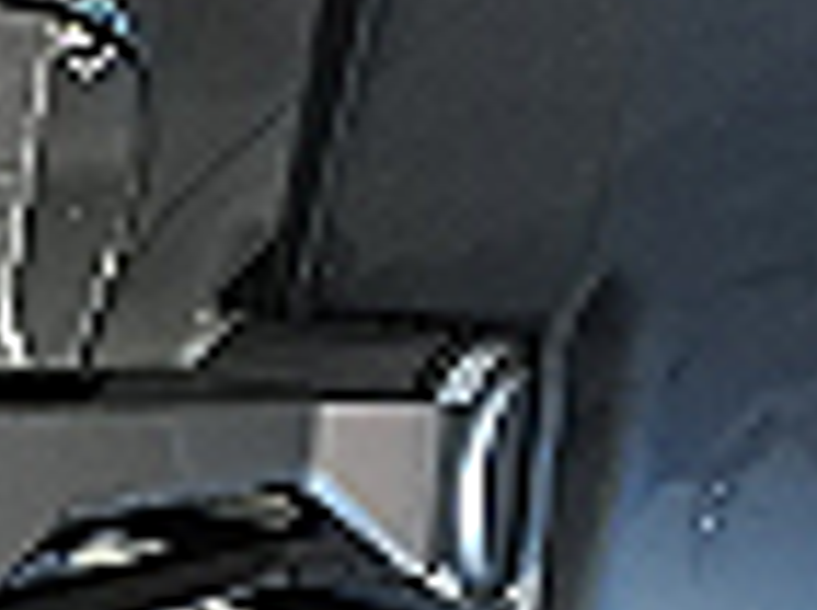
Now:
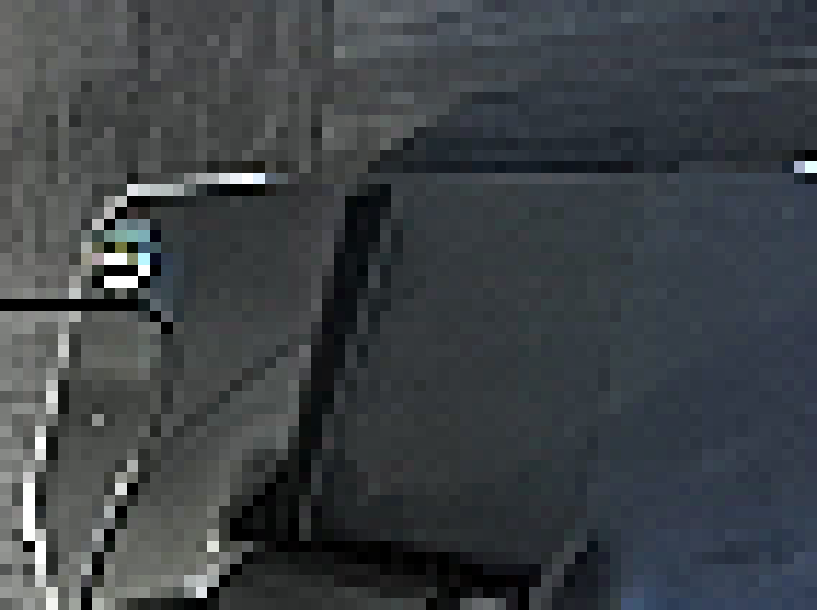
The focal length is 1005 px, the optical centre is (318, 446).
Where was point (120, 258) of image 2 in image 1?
[85, 37]
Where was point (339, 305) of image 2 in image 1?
[327, 69]
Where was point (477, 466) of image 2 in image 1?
[481, 222]
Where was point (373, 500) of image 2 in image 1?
[371, 271]
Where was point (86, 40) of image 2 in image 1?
out of view
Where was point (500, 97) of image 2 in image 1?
out of view
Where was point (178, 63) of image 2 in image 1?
out of view
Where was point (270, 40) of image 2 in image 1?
out of view
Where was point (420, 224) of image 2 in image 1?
out of view
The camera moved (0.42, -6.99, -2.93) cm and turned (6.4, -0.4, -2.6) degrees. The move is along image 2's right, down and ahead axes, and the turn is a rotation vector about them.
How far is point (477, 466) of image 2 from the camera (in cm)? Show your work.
Match in image 1: (481, 222)
Lens distortion: small
Without the rotation = (481, 222) rotated by (-6.4, 0.4, 2.6) degrees = (493, 345)
Parallax in y = 345 - 466 = -121 px
Pixels from centre = 345 - 446 = -101 px
Depth = (focal length × move down - pixels from centre × move ahead) / parallax = (1005 × (-6.99) - (-101) × (-2.93)) / (-121) = (-7024.95 - 295.93) / (-121) = -7320.88 / (-121) = 60.5 cm
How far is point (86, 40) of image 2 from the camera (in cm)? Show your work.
Match in image 1: out of view, so can't triangulate
Depth by eye ≈ 117.2 cm
